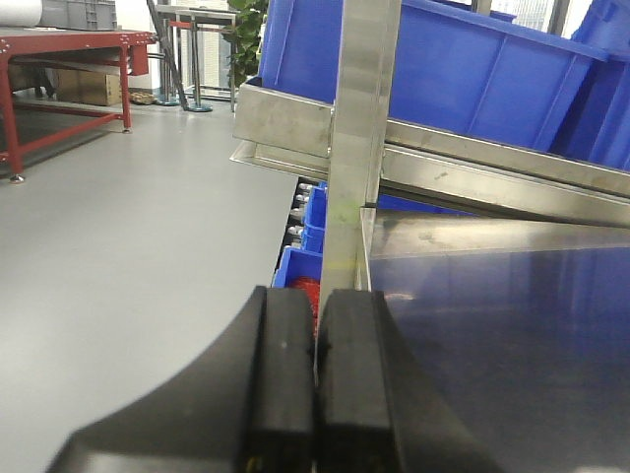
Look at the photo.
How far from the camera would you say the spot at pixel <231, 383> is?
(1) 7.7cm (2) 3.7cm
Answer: (1) 7.7cm
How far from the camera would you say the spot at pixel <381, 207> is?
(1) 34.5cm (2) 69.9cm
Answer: (2) 69.9cm
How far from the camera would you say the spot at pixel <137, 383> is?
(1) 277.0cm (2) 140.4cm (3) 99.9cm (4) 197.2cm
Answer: (2) 140.4cm
